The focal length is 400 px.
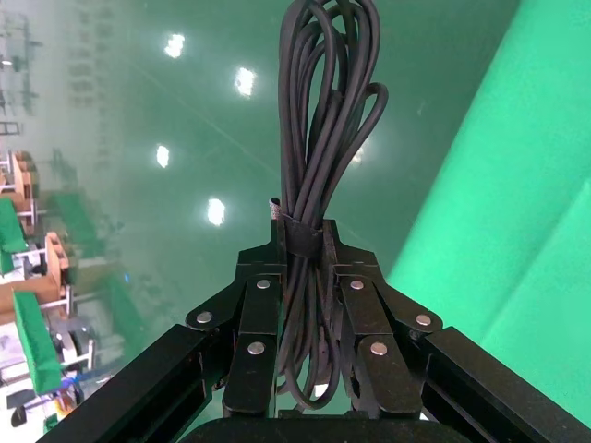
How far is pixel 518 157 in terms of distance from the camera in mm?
360

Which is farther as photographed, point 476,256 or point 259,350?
point 476,256

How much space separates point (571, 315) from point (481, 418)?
33.3 cm

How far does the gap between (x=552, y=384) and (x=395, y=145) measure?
275mm

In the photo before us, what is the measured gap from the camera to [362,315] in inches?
4.23

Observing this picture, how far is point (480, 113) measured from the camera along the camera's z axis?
375 millimetres

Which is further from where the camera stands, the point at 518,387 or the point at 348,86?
the point at 348,86

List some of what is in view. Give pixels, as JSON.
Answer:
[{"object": "thick black data cable", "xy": [319, 111]}]

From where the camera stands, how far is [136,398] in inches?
3.17

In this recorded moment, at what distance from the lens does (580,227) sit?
33.7 cm

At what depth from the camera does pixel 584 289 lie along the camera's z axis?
1.124 ft

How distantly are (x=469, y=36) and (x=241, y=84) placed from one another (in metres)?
0.350

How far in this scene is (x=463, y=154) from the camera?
15.48 inches

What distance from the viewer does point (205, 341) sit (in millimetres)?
100

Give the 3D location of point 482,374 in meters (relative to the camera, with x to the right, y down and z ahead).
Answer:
(0.041, 0.034, 0.090)

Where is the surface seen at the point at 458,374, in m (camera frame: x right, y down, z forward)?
(0.037, 0.035, 0.093)

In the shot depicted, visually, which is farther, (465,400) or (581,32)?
(581,32)
